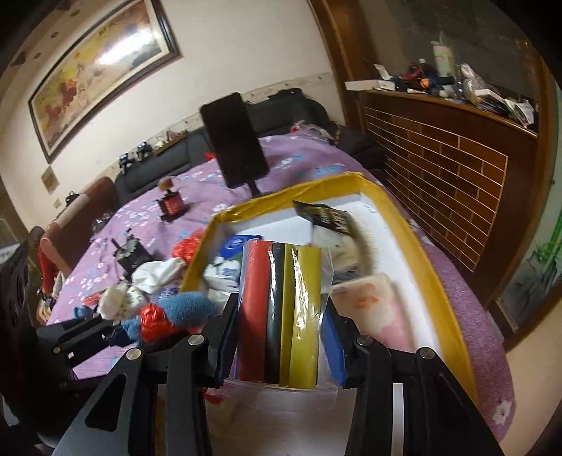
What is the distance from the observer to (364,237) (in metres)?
0.232

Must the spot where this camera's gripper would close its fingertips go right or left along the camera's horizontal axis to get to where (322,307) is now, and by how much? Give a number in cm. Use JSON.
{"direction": "right", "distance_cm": 2.2}

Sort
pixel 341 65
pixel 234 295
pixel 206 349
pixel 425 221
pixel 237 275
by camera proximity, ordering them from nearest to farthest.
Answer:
pixel 206 349
pixel 234 295
pixel 237 275
pixel 425 221
pixel 341 65

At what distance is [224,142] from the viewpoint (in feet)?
1.044

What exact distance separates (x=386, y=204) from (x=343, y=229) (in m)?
0.061

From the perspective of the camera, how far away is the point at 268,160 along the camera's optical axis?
0.536 meters

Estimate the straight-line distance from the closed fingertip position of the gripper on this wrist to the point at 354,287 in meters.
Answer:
0.068

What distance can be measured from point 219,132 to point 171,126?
1.629 m

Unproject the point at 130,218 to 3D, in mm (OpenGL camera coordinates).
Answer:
(-509, 81, -616)

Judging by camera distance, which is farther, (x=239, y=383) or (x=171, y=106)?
(x=171, y=106)

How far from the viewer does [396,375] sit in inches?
2.41

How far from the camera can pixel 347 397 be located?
0.122 m

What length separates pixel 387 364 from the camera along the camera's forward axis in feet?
0.198

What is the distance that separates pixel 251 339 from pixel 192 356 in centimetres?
3.8

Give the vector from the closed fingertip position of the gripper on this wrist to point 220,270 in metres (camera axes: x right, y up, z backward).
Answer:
(-0.066, 0.004, -0.108)

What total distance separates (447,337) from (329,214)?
6.56 inches

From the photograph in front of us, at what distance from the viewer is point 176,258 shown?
0.923 feet

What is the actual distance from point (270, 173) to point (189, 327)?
39.9cm

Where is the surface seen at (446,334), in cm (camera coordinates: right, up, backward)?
(11.5, -6.3, -10.3)

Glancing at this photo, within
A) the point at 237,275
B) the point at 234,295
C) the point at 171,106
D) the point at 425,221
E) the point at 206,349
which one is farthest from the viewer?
the point at 171,106

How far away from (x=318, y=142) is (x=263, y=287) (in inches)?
18.83

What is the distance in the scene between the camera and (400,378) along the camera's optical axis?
2.38 inches

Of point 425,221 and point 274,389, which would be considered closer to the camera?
point 274,389

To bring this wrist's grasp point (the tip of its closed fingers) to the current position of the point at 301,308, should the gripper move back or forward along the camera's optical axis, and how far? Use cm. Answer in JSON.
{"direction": "back", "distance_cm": 2.3}

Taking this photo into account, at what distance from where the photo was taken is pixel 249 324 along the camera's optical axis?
104 millimetres

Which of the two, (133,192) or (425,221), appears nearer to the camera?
(425,221)

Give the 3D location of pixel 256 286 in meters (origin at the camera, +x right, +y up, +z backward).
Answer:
(-0.011, -0.023, -0.113)
